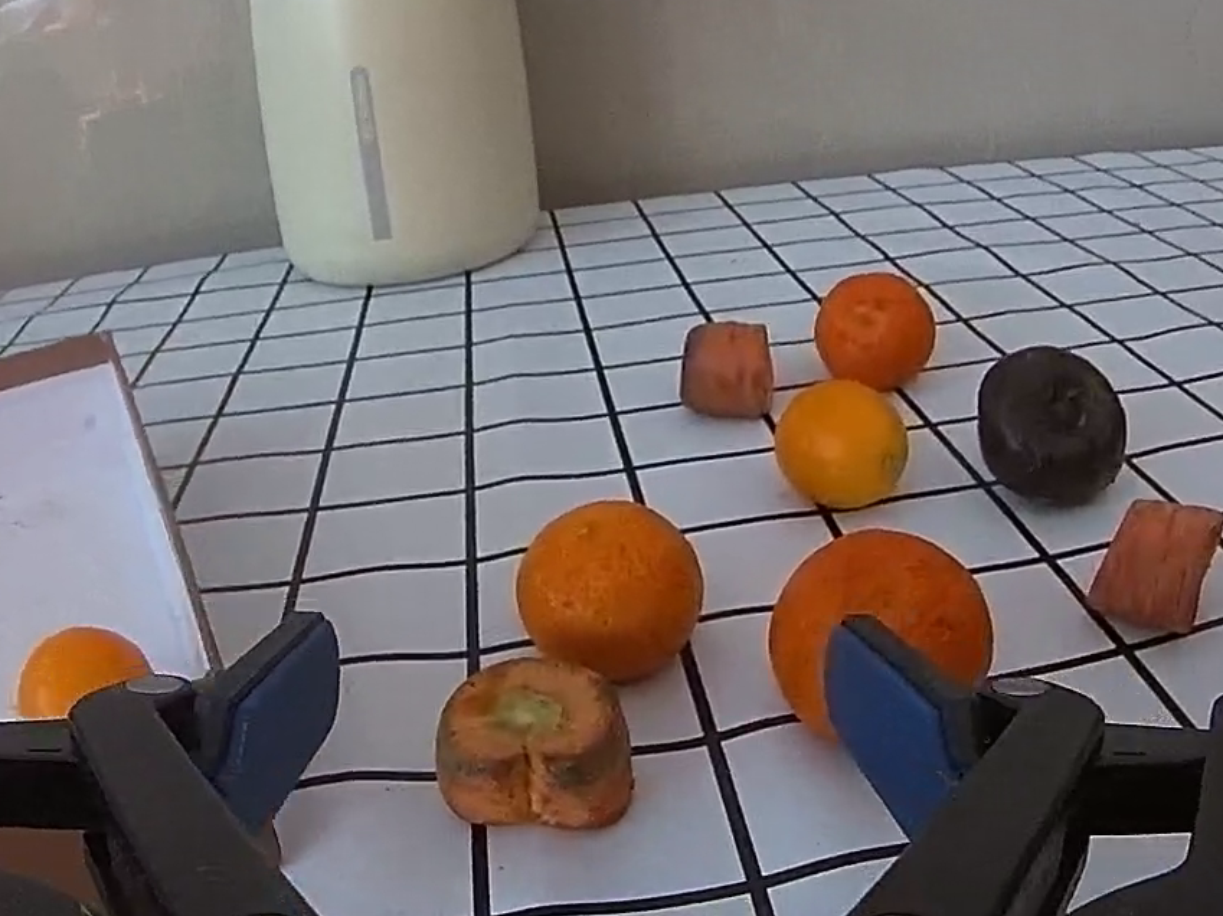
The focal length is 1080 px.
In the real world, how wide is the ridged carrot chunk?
The ridged carrot chunk: about 2.9 cm.

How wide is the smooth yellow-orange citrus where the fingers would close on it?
Looks like 3.5 cm.

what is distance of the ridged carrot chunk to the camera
32.7 cm.

